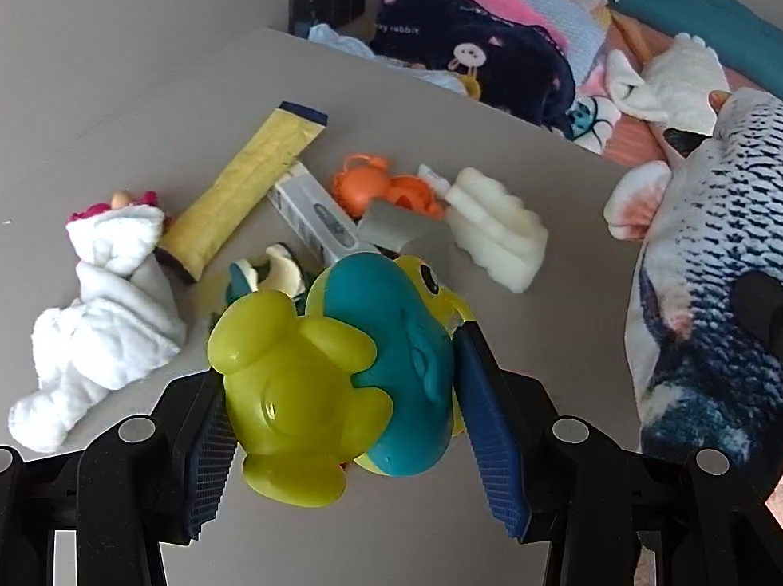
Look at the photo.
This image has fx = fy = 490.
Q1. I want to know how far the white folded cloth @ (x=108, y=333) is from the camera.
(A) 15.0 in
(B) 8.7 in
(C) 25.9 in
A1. (B) 8.7 in

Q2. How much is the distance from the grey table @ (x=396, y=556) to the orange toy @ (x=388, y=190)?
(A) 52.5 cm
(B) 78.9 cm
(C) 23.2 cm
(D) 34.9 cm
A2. (C) 23.2 cm

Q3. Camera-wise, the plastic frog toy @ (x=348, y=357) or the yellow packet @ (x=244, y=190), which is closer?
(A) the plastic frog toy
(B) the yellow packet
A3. (A) the plastic frog toy

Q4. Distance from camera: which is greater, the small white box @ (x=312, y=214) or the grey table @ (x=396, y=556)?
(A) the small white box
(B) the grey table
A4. (A) the small white box

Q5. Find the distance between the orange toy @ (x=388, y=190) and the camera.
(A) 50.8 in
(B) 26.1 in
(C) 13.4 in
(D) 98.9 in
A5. (C) 13.4 in

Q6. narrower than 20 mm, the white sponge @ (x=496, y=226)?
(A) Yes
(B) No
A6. (B) No

